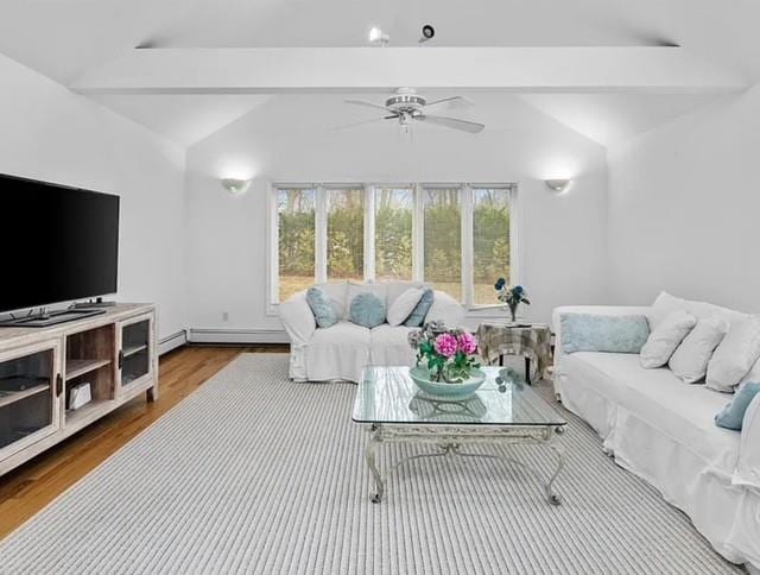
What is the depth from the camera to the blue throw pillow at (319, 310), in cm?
498.0
